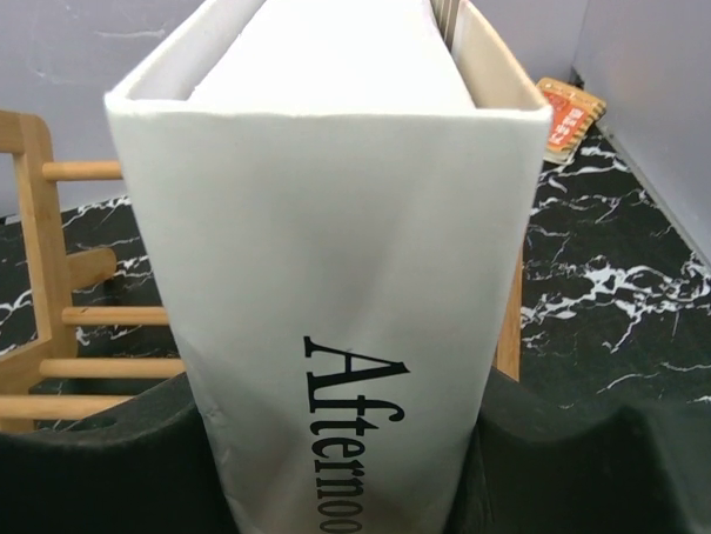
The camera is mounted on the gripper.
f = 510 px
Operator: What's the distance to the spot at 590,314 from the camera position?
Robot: 42.6 centimeters
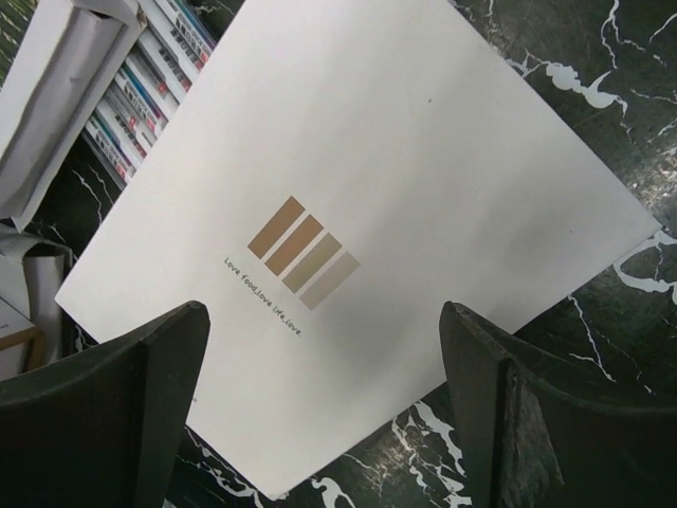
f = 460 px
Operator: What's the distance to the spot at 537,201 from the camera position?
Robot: 15.4 centimeters
